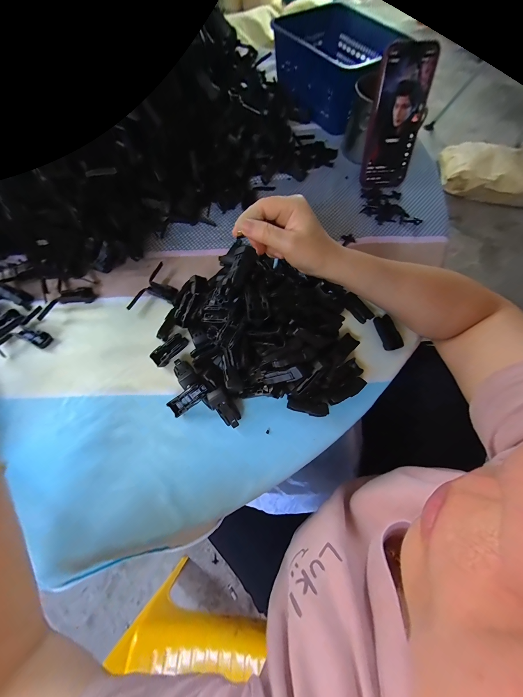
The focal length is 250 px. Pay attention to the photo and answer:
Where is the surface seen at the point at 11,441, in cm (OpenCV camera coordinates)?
(-28.3, 10.5, 27.8)

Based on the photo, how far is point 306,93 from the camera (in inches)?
19.58

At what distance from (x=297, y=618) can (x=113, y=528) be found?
19.0cm

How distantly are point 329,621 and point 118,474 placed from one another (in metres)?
0.230

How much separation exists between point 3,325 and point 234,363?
32.0cm

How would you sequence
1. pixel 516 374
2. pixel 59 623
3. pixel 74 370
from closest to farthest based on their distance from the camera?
pixel 516 374, pixel 74 370, pixel 59 623

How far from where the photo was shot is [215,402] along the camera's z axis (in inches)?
10.47

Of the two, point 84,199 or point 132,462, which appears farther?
point 84,199

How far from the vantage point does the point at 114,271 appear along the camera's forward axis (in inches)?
14.55

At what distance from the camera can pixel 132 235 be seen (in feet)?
1.232

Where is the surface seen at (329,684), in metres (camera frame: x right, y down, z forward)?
(0.038, 0.189, 0.138)

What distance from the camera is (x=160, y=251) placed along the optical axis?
0.383 metres

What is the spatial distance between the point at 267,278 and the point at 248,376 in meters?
0.111

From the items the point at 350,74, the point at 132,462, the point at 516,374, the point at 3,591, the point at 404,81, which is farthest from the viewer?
the point at 350,74

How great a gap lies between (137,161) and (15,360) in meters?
0.319

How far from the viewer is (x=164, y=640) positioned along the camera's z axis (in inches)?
20.73

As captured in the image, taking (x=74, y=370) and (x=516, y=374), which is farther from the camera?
(x=74, y=370)

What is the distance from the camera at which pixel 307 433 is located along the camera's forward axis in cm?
28.3

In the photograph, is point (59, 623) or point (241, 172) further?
point (59, 623)

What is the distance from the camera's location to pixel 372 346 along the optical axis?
1.042 ft

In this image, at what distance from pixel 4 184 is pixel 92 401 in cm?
29.6

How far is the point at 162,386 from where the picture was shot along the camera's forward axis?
0.298 m

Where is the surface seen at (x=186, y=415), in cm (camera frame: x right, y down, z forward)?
(-8.9, 7.9, 29.0)
